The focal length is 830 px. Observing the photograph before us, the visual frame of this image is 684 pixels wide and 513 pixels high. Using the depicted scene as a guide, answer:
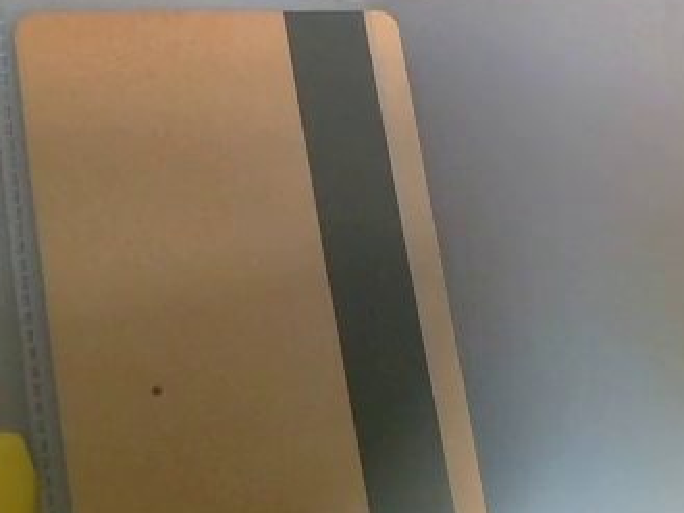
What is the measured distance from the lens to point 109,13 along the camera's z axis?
10.9 cm

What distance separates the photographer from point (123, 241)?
104 mm

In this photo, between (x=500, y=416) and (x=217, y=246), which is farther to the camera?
(x=500, y=416)

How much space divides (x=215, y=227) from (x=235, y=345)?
0.051ft

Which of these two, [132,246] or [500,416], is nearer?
[132,246]

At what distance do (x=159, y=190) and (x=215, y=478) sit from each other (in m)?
0.04

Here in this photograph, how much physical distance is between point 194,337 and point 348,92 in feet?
0.14

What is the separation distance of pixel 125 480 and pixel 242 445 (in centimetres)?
1.4

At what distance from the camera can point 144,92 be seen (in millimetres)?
107

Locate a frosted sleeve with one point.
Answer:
(620, 298)

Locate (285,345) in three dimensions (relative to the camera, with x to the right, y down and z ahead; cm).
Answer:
(-0.7, 1.2, 11.2)

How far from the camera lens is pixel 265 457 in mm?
110

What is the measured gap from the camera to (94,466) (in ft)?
0.33

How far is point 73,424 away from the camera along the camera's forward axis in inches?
3.94

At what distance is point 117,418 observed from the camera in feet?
0.34

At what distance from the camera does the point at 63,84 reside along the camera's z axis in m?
0.10

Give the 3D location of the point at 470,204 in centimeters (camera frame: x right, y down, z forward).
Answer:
(2.1, -0.8, 13.2)
